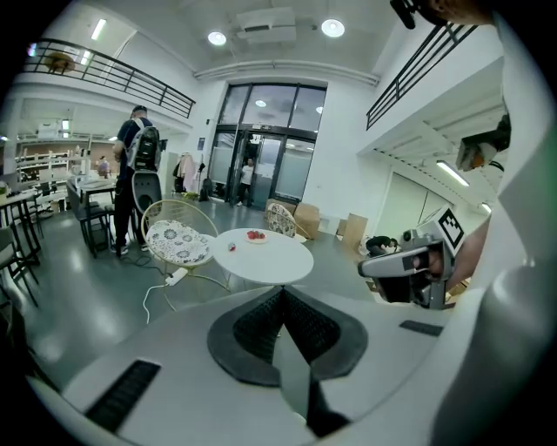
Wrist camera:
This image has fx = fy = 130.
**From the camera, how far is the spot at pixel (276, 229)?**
128.8 cm

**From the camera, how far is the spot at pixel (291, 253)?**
65.3 cm

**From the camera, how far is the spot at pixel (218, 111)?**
353.9 cm

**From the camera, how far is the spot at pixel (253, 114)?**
356.6 cm

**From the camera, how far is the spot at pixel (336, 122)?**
303.5 cm

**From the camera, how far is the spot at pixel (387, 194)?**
326.8 cm

